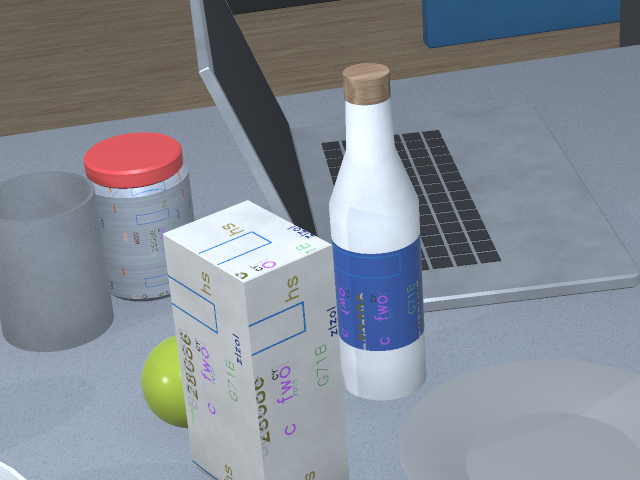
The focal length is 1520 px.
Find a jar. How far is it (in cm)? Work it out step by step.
Location: (139, 208)
Opposite edges: (127, 134), (164, 297)
Span in pixels = sqrt((164 - 127)**2 + (297 - 134)**2) = 167 px
Real span ~ 13.2 cm
Distance from the camera = focal length * real span / span in pixels = 1520 * 13.2 / 167 = 120.1 cm
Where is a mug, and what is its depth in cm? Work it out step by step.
Location: (52, 263)
Opposite edges: (36, 173), (61, 350)
Span in pixels = sqrt((61 - 36)**2 + (350 - 173)**2) = 179 px
Real span ~ 13.8 cm
Distance from the camera = focal length * real span / span in pixels = 1520 * 13.8 / 179 = 117.2 cm
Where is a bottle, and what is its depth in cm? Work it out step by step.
Location: (376, 248)
Opposite edges: (366, 63), (384, 399)
Span in pixels = sqrt((384 - 366)**2 + (399 - 63)**2) = 336 px
Real span ~ 23.5 cm
Distance from the camera = focal length * real span / span in pixels = 1520 * 23.5 / 336 = 106.3 cm
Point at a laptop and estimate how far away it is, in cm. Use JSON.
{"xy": [459, 170], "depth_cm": 134.5}
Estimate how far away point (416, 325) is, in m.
1.039
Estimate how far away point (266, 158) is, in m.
1.129
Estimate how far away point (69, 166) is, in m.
1.441
